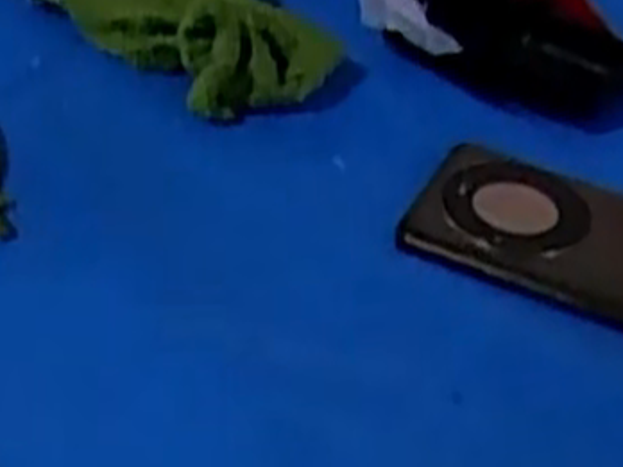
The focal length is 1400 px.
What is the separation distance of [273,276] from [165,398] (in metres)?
0.073

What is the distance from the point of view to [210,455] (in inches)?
17.21

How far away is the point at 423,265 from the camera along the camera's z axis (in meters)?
0.517

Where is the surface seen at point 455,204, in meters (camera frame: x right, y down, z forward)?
(0.054, -0.011, 0.535)

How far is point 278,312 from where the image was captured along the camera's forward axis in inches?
19.34

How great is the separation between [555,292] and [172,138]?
0.162 metres

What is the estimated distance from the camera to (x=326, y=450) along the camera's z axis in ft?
1.468

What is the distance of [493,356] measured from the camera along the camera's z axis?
48.3cm

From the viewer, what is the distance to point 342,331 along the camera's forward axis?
489 millimetres

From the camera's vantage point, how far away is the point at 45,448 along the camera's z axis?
0.431m

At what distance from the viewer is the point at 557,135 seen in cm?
59.8

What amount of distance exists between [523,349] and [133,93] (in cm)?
19.8

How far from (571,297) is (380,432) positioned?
9.7 cm

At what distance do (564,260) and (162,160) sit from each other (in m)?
0.157

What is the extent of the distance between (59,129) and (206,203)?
0.278ft

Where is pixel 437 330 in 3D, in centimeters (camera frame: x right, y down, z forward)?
(4.4, 3.4, 49.4)

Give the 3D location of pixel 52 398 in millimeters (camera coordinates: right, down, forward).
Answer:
(-83, 53, 444)

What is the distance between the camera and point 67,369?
1.487 feet
